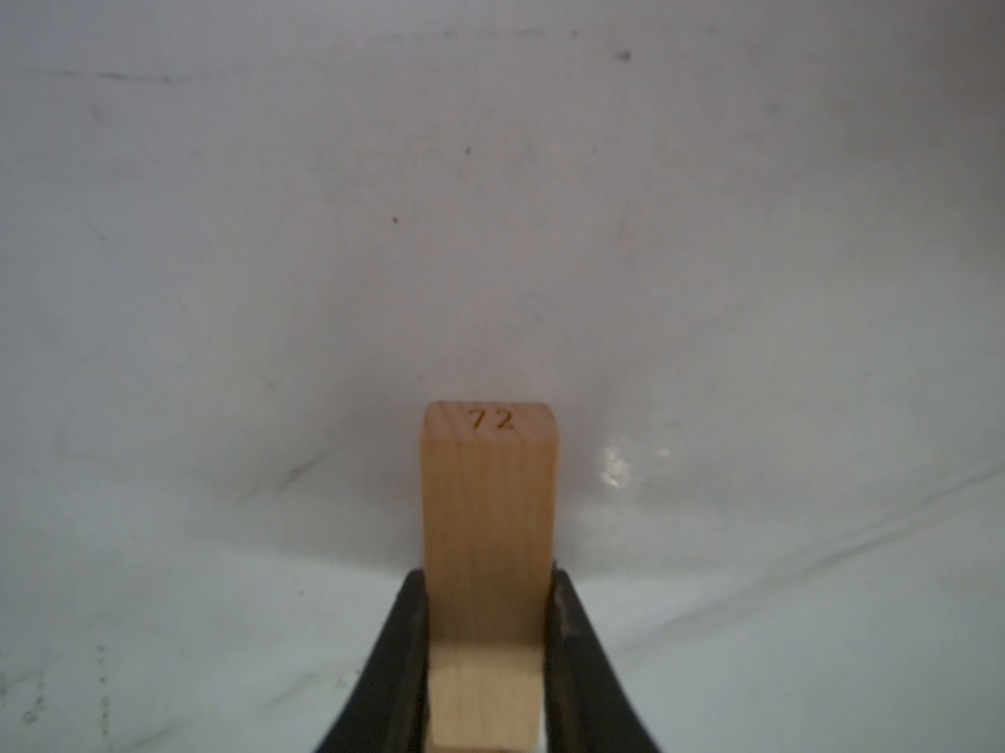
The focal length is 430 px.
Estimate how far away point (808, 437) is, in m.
0.086
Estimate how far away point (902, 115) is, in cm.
6.8
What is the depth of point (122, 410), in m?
0.089
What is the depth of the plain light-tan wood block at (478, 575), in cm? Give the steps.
Real span ≈ 2.3 cm
Edges: (425, 573), (551, 578)
Span in the image = √((551 - 425)² + (578 - 573)²) = 126 px
Depth = focal length · real span / span in the image = 430 · 2.3 / 126 = 7.8 cm
